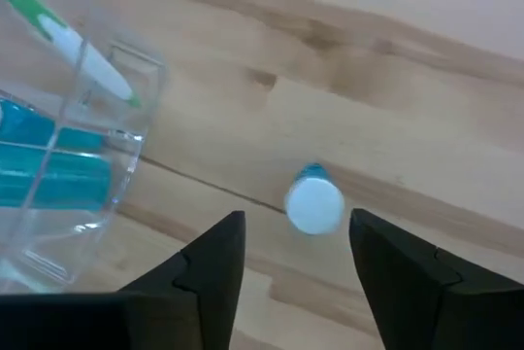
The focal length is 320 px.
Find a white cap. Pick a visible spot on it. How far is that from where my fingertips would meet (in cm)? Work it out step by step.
Where the fingertips would meet: pixel (305, 226), depth ~ 10.9 cm
White cap: pixel (312, 203), depth ~ 12.5 cm
Ahead = object depth - fingertip depth = 12.5 - 10.9 = 1.6 cm
Right of the fingertips ~ 0.5 cm
Down from the fingertips ~ -0.6 cm
Straight-line distance = sqrt(ahead**2 + right**2 + down**2) = sqrt(1.6**2 + 0.5**2 + (-0.6)**2) = 1.8 cm
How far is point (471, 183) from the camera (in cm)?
19.8
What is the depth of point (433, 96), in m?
0.202
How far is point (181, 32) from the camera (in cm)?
22.5
